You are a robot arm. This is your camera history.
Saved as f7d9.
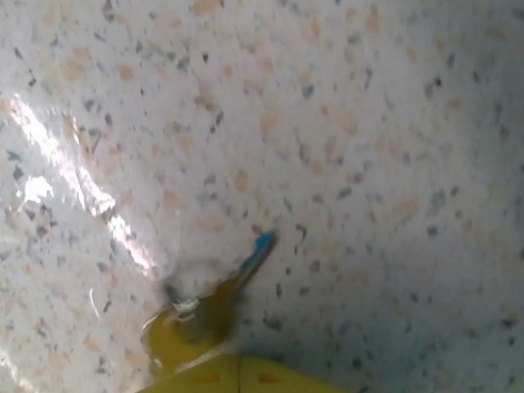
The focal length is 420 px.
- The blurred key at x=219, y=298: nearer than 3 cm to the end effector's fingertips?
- Yep
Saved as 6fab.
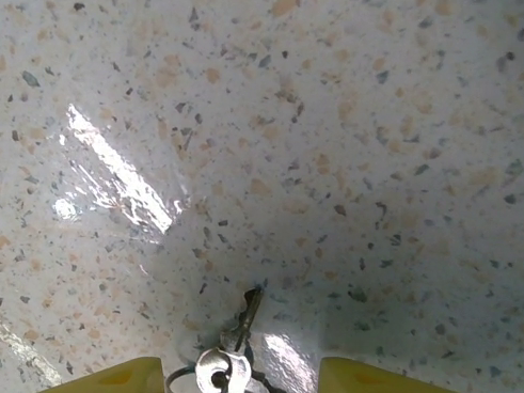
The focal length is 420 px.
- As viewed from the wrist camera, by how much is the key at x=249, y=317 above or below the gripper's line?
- Nudge it 0.6 cm up.
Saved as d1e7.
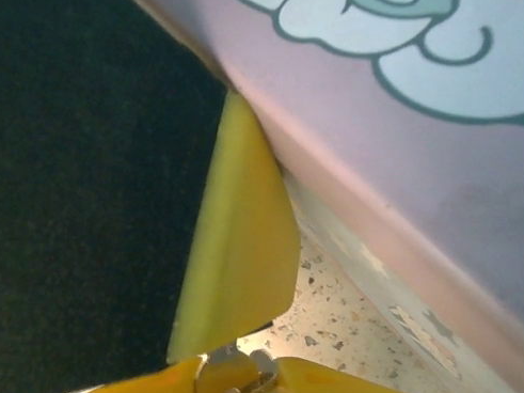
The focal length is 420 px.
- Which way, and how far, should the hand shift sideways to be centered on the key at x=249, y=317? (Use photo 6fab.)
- About 0.2 cm to the right.
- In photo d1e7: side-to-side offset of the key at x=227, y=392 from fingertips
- That's 0.3 cm to the left.
